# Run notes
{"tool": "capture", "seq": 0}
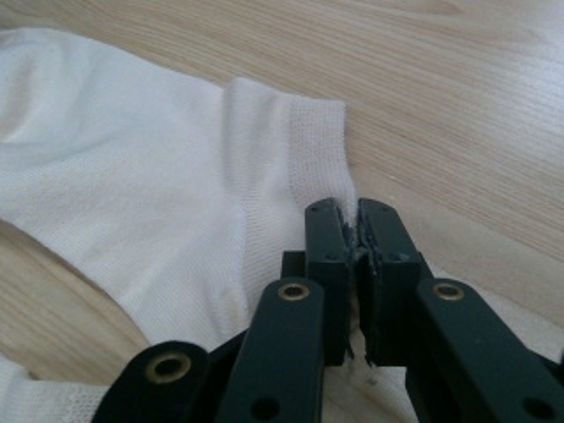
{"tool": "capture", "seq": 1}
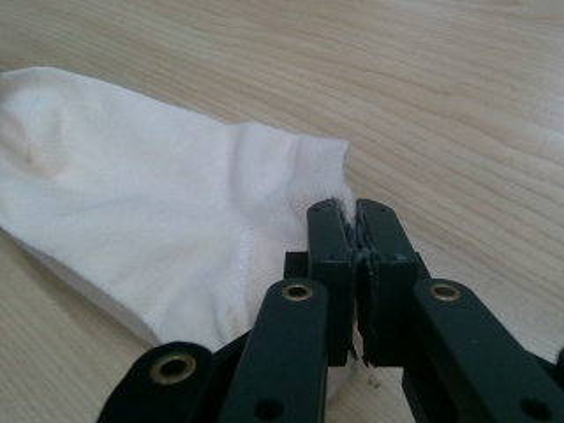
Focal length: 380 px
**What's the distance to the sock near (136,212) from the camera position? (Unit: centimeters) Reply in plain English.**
The sock near (136,212) sits about 11.8 cm away.

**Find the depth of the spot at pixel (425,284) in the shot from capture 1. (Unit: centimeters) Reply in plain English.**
It's roughly 7.0 cm from the lens.

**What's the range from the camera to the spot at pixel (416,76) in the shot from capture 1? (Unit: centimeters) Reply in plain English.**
Looks like 20.5 cm.

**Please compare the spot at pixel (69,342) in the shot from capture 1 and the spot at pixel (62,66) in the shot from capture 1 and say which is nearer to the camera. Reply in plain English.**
The spot at pixel (69,342) in the shot from capture 1 is nearer.

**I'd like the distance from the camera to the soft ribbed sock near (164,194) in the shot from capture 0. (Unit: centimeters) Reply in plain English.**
Maybe 11.0 cm.

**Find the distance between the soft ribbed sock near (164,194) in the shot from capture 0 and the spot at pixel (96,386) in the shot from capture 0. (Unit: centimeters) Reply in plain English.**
Close to 5.2 cm.

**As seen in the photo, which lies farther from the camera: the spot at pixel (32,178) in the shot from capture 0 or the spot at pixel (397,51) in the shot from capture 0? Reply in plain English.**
I think the spot at pixel (397,51) in the shot from capture 0.

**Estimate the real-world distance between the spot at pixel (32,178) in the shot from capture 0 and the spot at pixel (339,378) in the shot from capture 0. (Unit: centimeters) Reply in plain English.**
Just about 10.1 cm.

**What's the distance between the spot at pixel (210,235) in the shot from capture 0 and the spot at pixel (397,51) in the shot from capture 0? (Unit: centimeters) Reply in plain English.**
10.7 cm

